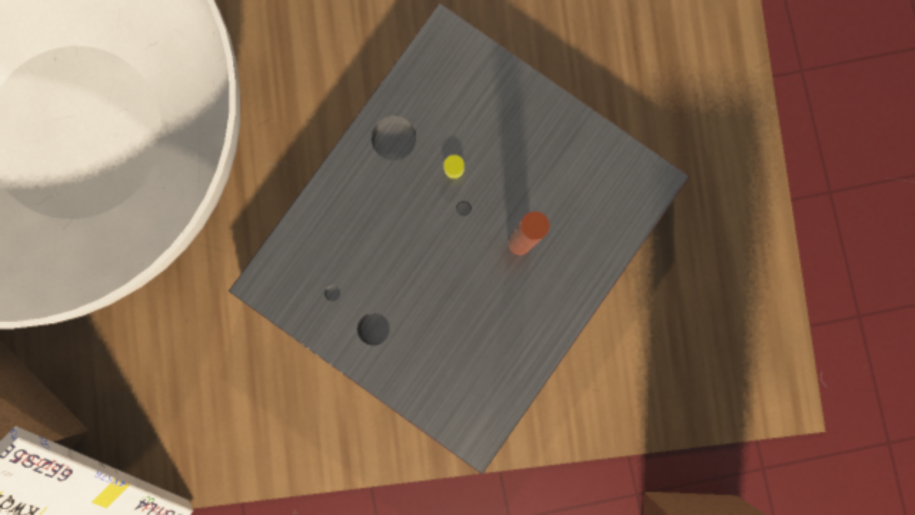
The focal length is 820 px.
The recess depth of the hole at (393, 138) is 1 cm.
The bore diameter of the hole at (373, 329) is 1 cm.
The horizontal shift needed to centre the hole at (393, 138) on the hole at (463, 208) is 4 cm.
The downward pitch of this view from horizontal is 86°.
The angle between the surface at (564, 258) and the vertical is 90°.
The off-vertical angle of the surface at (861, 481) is 90°.
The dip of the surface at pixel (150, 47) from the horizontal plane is 29°.
